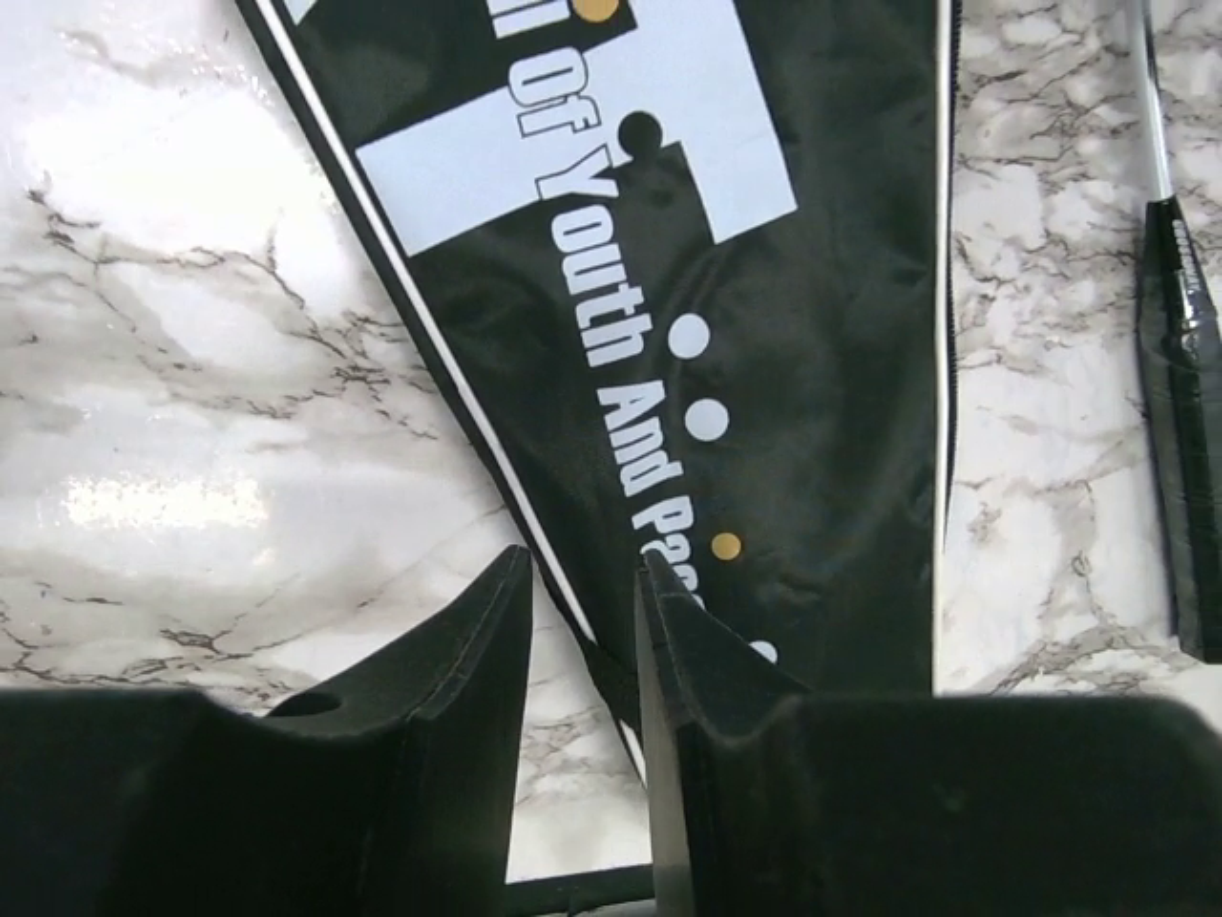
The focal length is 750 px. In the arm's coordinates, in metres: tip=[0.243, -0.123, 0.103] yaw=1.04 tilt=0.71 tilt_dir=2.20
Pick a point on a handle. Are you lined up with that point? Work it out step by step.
Handle: pixel (1182, 381)
Where the gripper would land if lowered vertically: (515, 481)
Offset right in the picture: about 0.263 m
Offset up in the picture: about 0.019 m
Picture right, in the arm's axes = (cos(yaw), sin(yaw)) = (cos(1.04), sin(1.04)) = (0.506, 0.862)
Picture up, in the arm's axes = (-sin(yaw), cos(yaw)) = (-0.862, 0.506)
Move = offset right * picture right + offset up * picture up = 0.263 * (0.506, 0.862) + 0.019 * (-0.862, 0.506) = (0.117, 0.236) m
Target = tip + move = (0.243, -0.123) + (0.117, 0.236) = (0.360, 0.113) m
Distance to move = sqrt(0.117^2 + 0.236^2) = 0.263 m
Lined up (within 0.02 m)? 0.263 >= 0.02, so no
